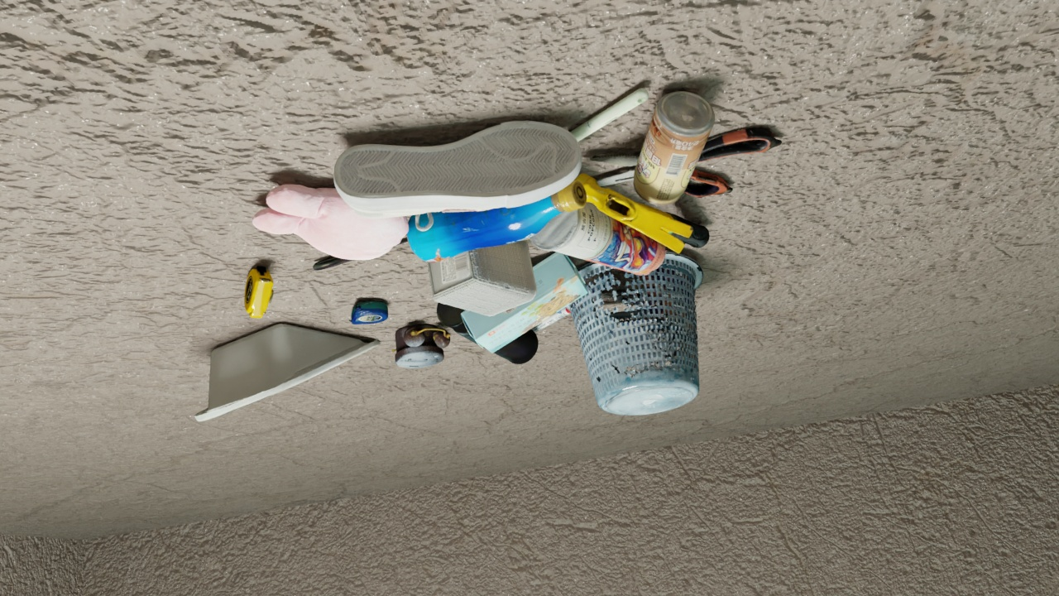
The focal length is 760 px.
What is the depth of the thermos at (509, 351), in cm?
121.7
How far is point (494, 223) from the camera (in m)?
0.796
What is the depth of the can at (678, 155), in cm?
77.4
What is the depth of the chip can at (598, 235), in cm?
92.9
